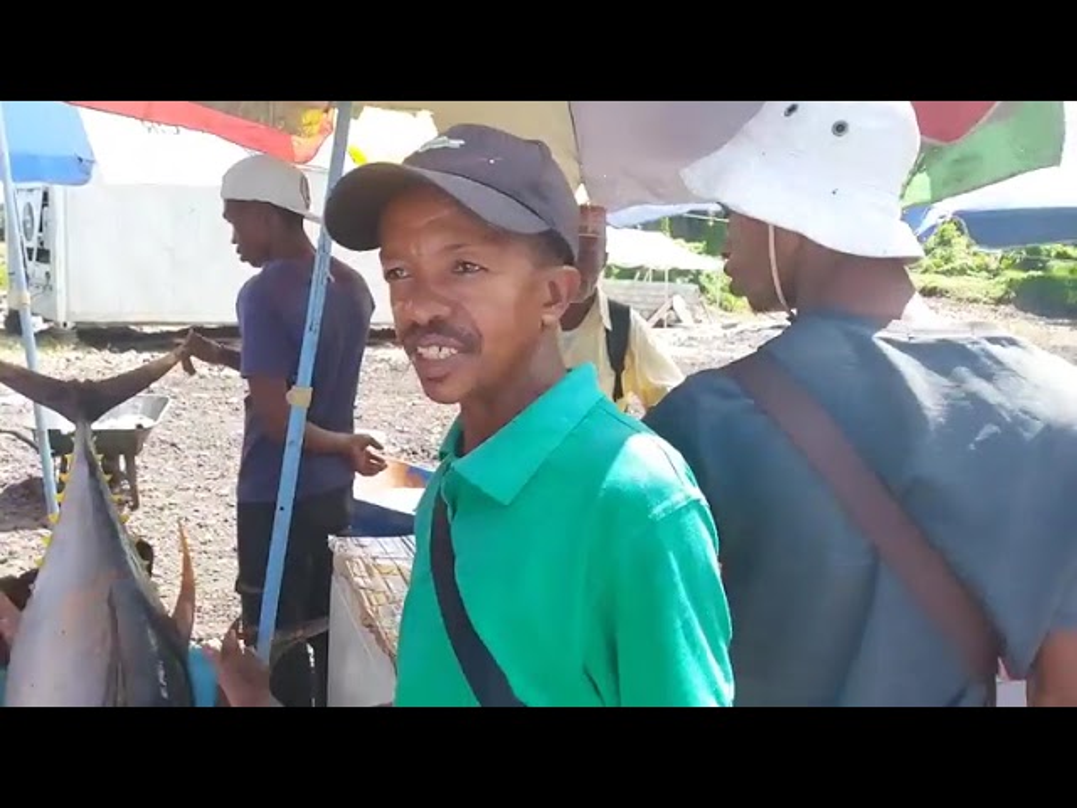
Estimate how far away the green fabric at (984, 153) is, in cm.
244.3
